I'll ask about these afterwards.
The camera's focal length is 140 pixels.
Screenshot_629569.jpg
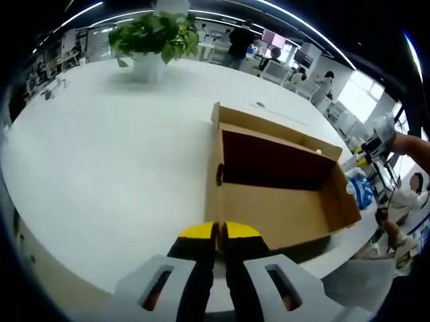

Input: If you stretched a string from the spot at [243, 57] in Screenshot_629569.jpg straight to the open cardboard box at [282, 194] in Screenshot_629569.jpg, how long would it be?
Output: 286.9 cm
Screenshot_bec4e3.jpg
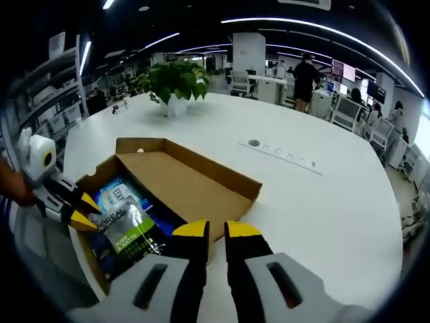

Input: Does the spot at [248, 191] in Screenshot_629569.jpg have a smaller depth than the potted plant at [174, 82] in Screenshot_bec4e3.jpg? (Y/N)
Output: Y
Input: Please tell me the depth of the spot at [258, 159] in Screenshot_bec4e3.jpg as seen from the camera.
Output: 39.2 cm
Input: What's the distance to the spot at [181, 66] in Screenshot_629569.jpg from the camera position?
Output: 66.3 cm
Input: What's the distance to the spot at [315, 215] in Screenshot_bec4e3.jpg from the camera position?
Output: 23.2 cm
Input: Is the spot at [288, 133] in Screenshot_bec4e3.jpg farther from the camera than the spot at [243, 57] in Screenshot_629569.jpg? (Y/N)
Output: N
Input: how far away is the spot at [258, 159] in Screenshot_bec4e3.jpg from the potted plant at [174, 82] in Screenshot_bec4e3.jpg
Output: 48.4 cm
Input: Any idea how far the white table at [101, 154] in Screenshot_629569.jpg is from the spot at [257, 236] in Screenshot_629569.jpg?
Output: 29.4 cm
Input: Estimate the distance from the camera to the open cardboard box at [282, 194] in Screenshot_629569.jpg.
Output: 25.7 cm
